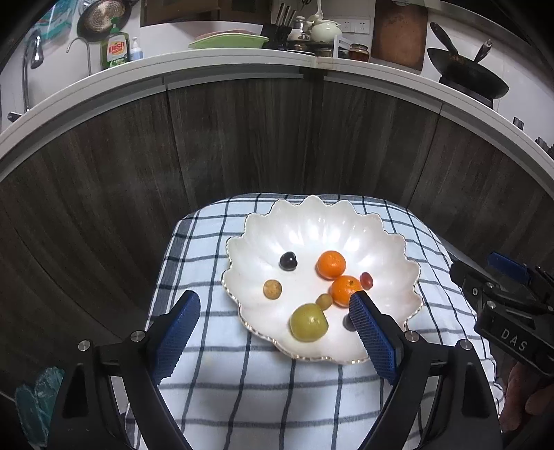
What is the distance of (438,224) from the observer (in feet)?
1.50

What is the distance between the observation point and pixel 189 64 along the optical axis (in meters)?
0.27

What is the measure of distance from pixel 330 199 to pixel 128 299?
1.949ft

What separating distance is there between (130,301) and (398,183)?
0.82m

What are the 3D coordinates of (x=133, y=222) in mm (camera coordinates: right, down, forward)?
(-307, -30, 392)

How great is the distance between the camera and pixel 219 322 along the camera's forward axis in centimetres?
27.2

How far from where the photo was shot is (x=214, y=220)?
0.42 meters

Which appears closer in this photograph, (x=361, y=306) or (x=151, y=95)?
(x=361, y=306)

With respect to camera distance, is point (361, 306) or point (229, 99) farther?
point (229, 99)

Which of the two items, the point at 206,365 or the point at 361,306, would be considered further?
the point at 206,365

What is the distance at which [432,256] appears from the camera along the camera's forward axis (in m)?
0.36

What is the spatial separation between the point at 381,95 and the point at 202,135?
1.489 ft

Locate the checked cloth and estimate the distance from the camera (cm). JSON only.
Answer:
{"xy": [208, 374], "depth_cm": 21.8}

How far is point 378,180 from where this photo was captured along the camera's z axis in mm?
550

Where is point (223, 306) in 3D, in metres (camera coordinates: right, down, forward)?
(-0.074, 0.102, 0.291)

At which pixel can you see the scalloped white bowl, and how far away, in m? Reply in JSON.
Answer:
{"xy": [312, 222], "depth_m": 0.375}

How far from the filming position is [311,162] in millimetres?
705

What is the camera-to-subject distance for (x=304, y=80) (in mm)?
503

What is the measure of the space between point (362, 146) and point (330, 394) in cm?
58.9
